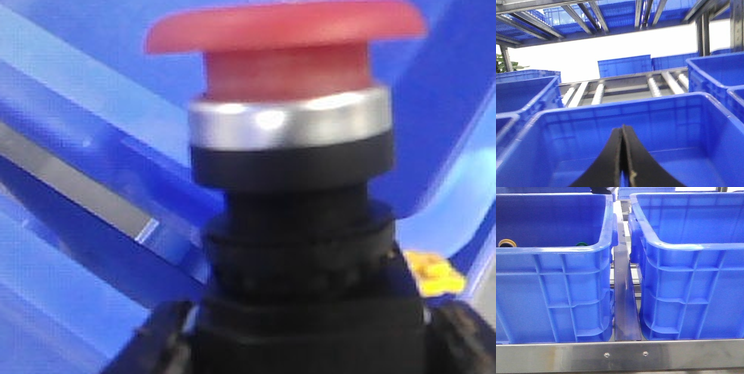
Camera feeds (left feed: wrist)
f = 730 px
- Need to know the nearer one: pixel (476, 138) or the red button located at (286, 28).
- That's the red button located at (286, 28).
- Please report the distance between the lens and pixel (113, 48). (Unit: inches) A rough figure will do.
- Maybe 16 inches.
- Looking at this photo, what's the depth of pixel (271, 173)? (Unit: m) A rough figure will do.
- 0.10 metres or so.
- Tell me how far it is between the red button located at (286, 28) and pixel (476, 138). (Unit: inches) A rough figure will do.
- Around 6 inches.
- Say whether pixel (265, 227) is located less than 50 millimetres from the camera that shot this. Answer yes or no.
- No
